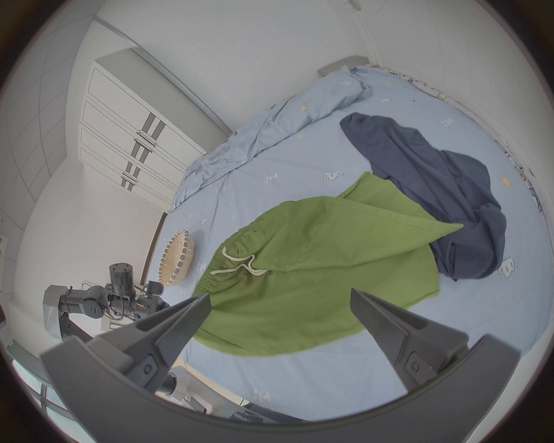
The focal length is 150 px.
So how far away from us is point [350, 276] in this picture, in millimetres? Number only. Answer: 251
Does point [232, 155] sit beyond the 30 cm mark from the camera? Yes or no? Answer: yes
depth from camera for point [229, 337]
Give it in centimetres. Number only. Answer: 26.3
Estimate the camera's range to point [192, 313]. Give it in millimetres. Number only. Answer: 66
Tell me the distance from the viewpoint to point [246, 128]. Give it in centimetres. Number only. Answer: 78.2
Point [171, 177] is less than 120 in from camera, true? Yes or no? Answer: yes
